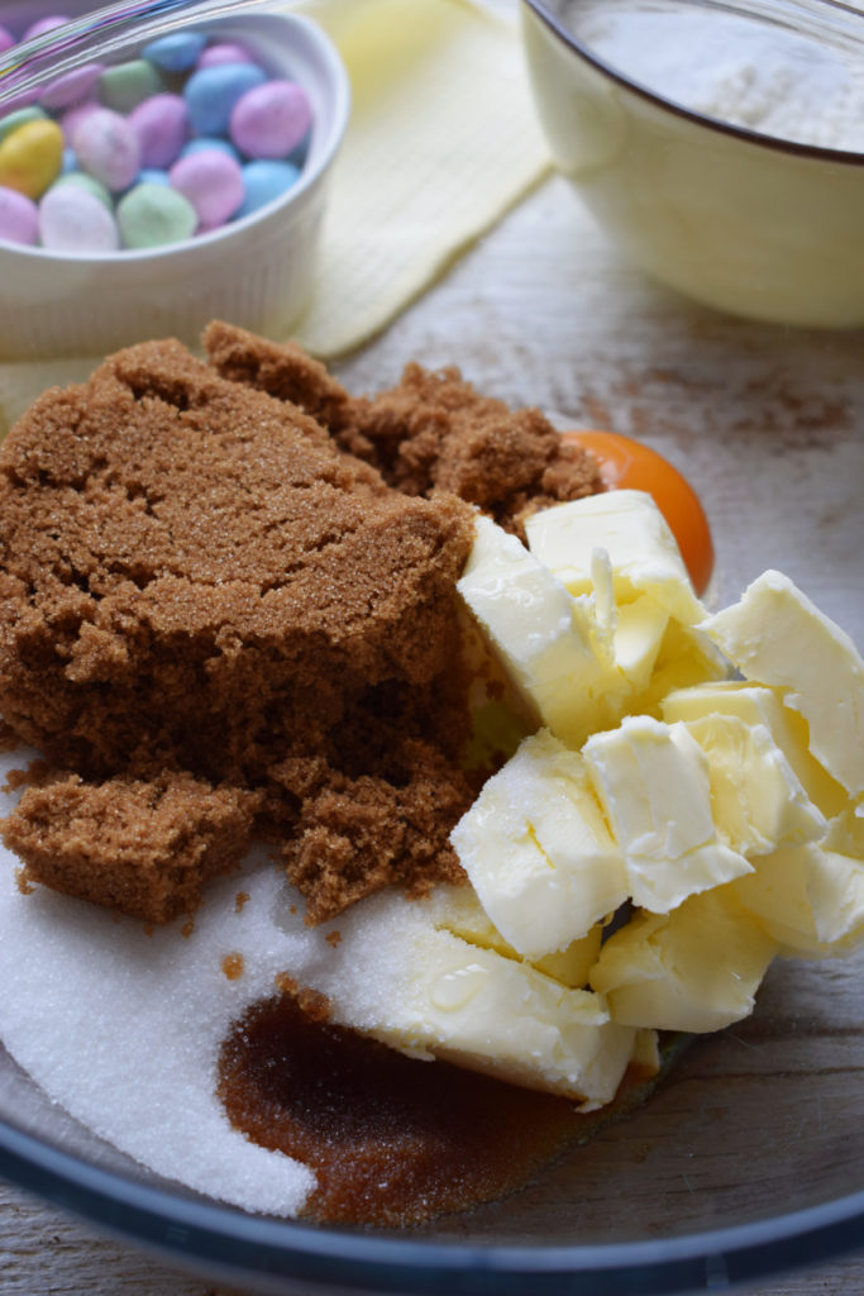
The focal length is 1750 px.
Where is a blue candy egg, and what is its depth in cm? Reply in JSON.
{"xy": [218, 95], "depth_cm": 34.2}
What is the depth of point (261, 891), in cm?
27.3
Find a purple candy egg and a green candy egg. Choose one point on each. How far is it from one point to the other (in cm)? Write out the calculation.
Purple candy egg: pixel (108, 149), depth ~ 33.6 cm
Green candy egg: pixel (154, 217), depth ~ 33.5 cm
Difference across the image ~ 1.6 cm
Depth difference = 33.6 - 33.5 = 0.1 cm
Distance = sqrt(difference across the image**2 + depth difference**2) = sqrt(1.6**2 + 0.1**2) = 1.6 cm
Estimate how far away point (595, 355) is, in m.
0.368
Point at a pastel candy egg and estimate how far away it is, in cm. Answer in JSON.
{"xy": [271, 119], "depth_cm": 34.5}
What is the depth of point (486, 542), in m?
0.279
